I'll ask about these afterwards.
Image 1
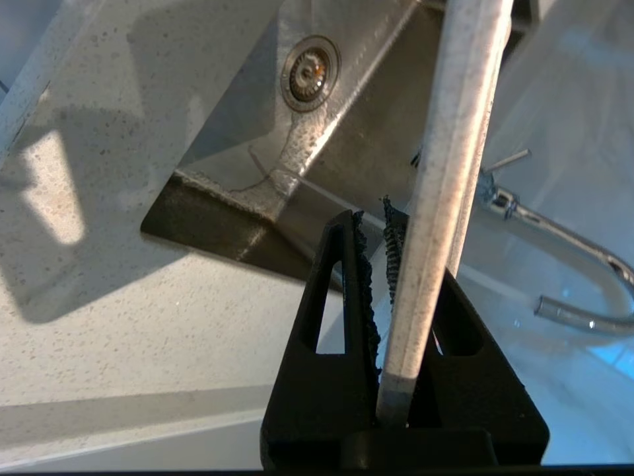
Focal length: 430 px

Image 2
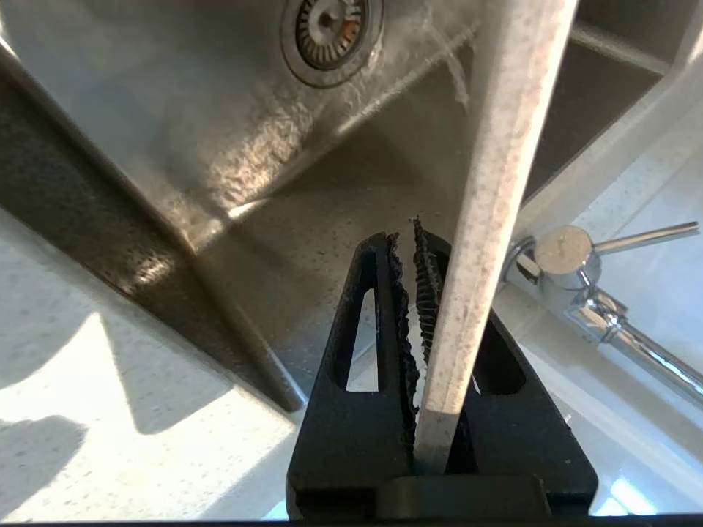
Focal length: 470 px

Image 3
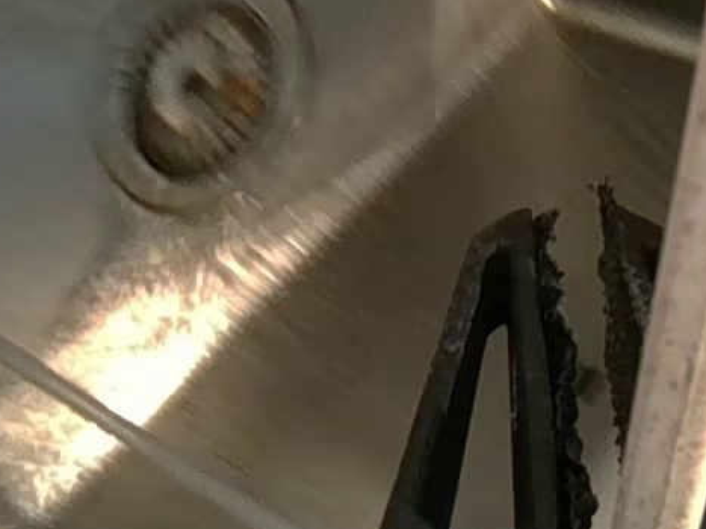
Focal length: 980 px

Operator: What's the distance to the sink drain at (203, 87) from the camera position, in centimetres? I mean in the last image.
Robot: The sink drain at (203, 87) sits about 44.4 centimetres away.
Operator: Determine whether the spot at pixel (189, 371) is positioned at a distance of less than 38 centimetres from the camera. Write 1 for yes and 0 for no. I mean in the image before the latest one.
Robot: 1
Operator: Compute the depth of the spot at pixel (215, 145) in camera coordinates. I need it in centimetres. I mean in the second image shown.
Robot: Roughly 42.4 centimetres from the viewpoint.
